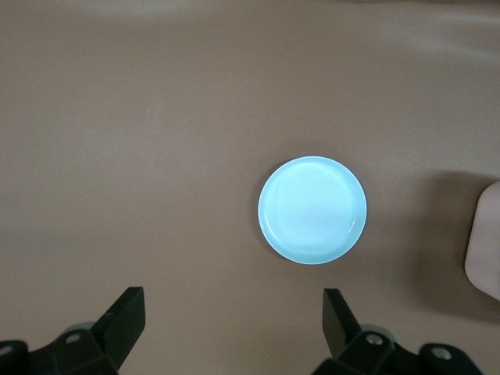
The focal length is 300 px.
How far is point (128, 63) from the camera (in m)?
0.53
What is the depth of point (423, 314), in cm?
54.0
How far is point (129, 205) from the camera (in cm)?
53.8
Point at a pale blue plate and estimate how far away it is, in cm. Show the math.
Position in the image: (313, 201)
Endpoints: (258, 210), (366, 210)
Size in pixels = 366 - 258 = 108 px
Actual size ≈ 18.5 cm
Depth = focal length · actual size / size in pixels = 300 · 18.5 / 108 = 51.4 cm
